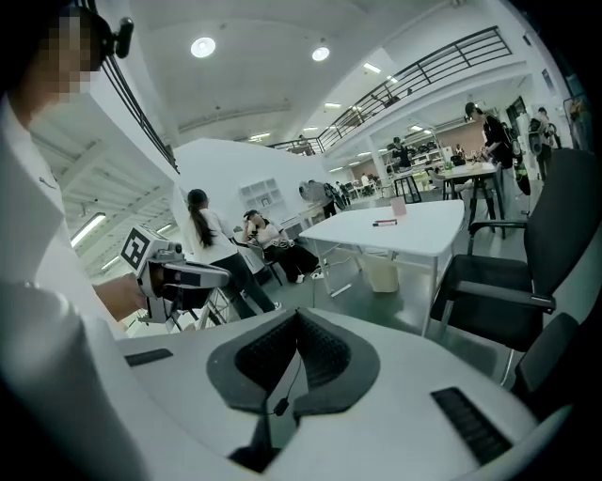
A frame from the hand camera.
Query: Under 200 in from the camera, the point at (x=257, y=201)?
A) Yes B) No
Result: A
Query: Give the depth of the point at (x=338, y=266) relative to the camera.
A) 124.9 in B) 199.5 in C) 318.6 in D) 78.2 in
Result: D
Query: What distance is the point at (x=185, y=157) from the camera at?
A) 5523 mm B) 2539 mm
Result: B
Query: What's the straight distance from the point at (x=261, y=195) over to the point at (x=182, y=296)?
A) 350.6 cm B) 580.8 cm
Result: A
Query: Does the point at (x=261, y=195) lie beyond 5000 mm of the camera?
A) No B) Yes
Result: A
